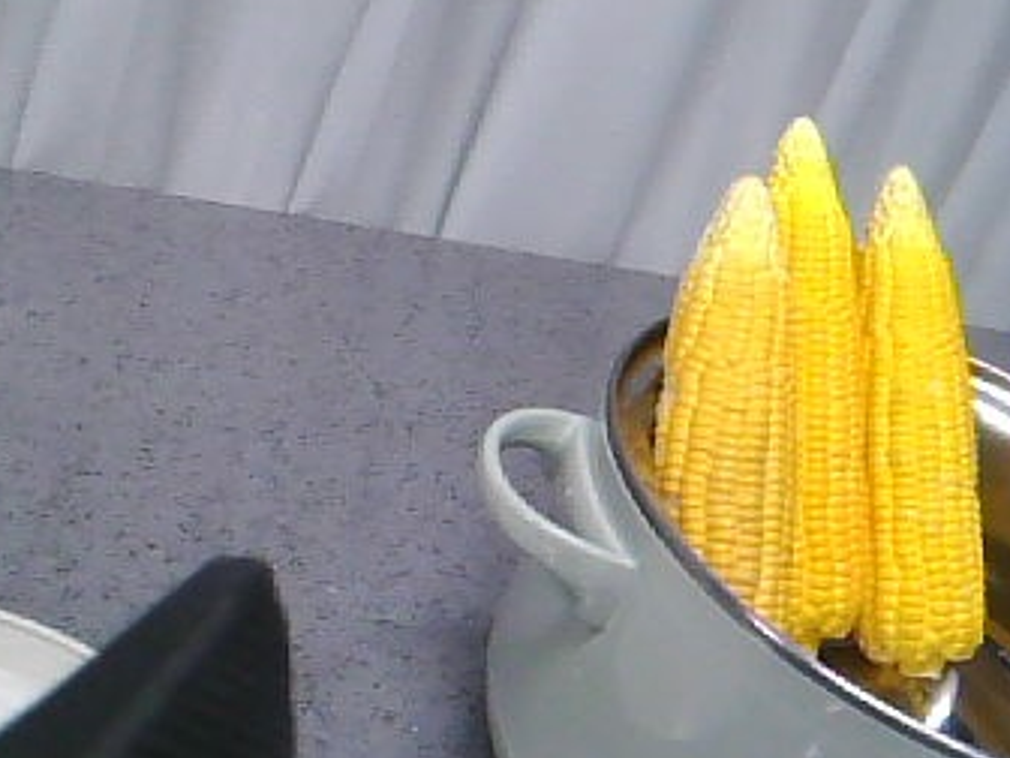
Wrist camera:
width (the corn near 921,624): 37 mm.
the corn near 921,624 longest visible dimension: 174 mm.
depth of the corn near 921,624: 494 mm.
